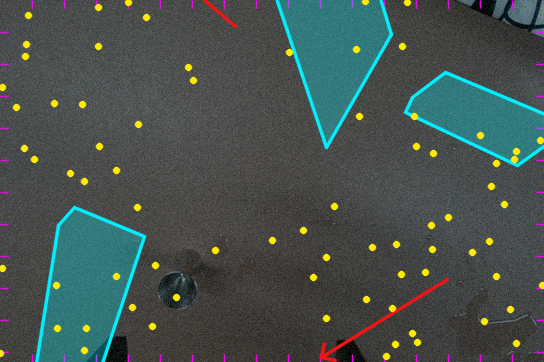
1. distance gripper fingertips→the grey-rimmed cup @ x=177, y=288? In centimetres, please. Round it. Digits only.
28
